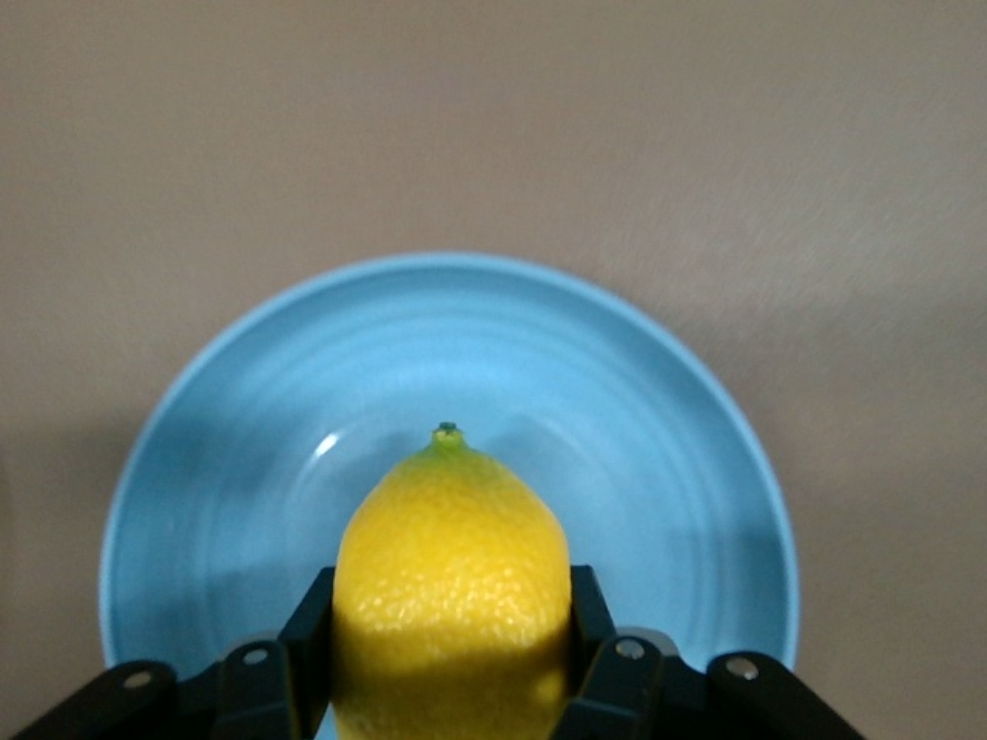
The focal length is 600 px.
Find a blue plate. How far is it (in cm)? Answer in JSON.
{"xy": [633, 433], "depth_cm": 17.7}
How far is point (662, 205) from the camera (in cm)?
18.8
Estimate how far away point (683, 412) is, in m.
0.171
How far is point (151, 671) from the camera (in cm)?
10.7
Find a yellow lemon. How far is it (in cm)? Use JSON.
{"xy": [451, 557], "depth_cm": 12.7}
